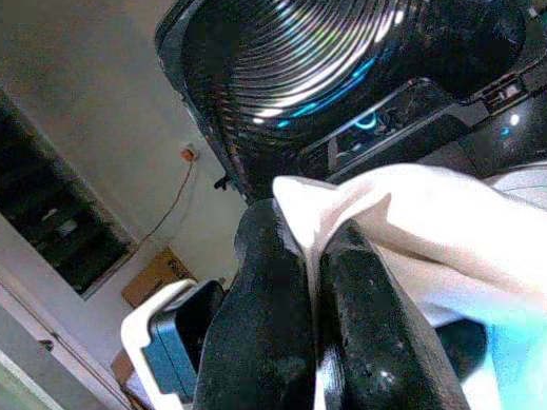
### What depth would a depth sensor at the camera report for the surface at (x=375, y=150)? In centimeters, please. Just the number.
64.7

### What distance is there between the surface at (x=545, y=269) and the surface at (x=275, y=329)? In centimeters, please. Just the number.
6.5

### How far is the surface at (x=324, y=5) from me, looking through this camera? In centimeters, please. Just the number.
62.8

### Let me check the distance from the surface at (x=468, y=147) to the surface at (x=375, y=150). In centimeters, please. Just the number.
12.8

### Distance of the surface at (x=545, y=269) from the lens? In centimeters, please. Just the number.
9.2

